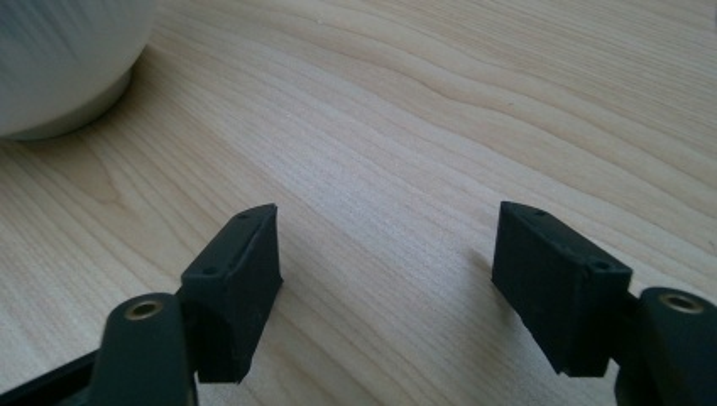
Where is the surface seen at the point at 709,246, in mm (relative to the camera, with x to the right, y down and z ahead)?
(109, 13, 113)

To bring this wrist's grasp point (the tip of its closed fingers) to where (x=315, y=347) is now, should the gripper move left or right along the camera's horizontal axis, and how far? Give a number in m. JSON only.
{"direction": "left", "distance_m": 0.020}

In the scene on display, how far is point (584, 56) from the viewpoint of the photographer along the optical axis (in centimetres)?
15.8

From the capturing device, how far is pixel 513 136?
0.445ft

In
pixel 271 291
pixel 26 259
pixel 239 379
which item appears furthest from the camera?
pixel 26 259

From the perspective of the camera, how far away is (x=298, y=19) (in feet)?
0.559

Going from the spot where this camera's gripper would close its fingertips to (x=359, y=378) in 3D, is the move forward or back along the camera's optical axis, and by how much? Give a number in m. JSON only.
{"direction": "back", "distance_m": 0.017}

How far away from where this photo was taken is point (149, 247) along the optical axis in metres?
0.113

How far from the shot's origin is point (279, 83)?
0.149 m

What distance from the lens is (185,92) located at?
0.147 meters

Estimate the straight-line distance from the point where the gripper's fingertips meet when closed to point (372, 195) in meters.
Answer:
0.014

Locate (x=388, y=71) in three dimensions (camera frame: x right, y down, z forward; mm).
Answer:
(13, -54, 153)

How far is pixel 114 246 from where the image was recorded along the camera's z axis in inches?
4.47

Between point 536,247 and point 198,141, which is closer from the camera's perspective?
point 536,247

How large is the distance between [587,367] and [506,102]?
4.16 inches

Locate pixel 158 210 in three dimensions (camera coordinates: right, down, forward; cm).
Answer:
(-6.5, 0.3, 12.0)

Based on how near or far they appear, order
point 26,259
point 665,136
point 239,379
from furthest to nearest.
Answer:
point 665,136 > point 26,259 > point 239,379

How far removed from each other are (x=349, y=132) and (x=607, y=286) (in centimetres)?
9.6

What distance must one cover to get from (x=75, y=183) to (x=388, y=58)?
12.7cm

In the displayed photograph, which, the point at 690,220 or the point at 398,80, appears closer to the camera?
the point at 690,220

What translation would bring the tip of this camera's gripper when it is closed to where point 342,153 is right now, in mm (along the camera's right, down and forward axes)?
(-14, -24, 19)

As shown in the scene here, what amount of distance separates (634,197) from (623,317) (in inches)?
3.11

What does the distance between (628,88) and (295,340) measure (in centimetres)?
16.0

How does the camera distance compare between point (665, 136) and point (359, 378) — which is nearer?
point (359, 378)

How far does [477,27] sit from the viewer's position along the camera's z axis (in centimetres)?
16.8

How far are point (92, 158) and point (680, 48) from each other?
0.244 meters

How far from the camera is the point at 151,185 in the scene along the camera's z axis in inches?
4.91
